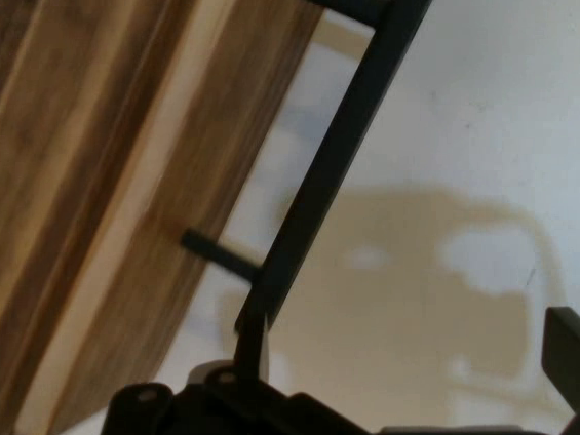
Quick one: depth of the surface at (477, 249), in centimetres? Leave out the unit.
32.0
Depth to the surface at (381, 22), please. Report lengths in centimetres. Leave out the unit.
26.3
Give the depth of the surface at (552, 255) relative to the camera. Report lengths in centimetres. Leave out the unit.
31.1
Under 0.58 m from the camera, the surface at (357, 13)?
yes
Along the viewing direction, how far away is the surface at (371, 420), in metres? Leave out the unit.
0.336
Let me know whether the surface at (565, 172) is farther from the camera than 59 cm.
no
